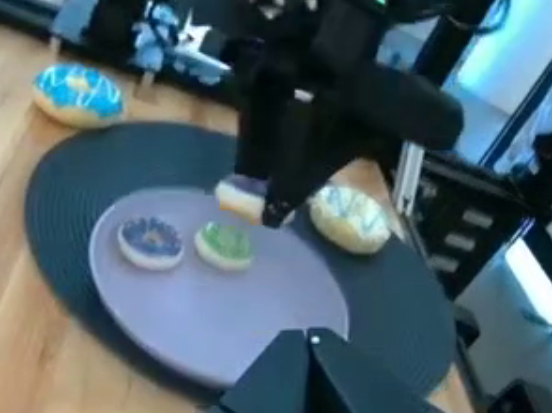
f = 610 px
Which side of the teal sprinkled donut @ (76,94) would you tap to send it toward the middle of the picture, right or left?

Left.

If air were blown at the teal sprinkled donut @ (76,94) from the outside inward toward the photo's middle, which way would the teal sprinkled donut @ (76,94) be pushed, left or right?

Right.

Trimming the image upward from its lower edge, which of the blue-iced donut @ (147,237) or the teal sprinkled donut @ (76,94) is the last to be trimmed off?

The teal sprinkled donut.

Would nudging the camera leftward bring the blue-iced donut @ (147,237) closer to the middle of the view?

Yes.

